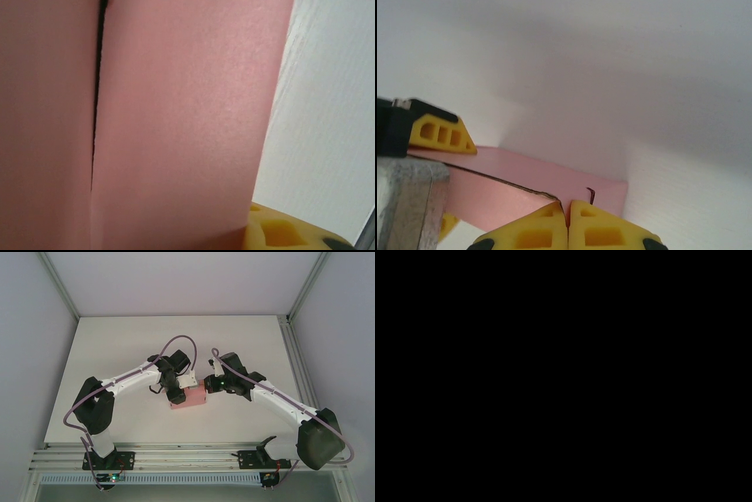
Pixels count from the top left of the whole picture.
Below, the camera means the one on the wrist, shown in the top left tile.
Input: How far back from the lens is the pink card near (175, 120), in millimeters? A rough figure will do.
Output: 60 mm
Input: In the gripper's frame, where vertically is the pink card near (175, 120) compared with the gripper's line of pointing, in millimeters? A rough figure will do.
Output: 44 mm up
